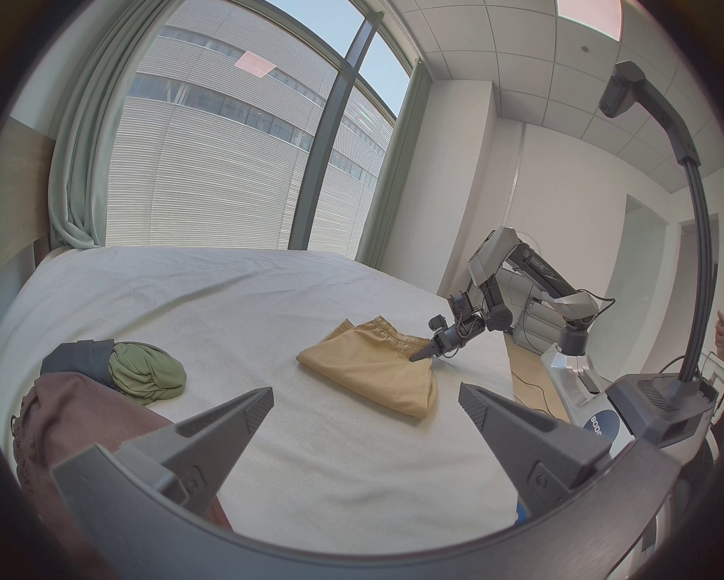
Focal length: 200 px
closest to cam between the surface at (253, 448) and the surface at (365, 447)? surface at (253, 448)
Give me the range from the camera to the surface at (326, 131). (Unit: inches) Digits only. 50.0
I'd like the distance from the camera to the surface at (515, 338). (Unit: inches) Digits only. 80.9
Is the surface at (343, 468) at less than 3.1 in from the camera? No.
Checking: how far is the surface at (247, 428) from my camera right now? (Unit: inches) Digits only. 2.6
So how far away from us is the surface at (404, 174) in this picture? (Unit: inches) Digits only. 79.5
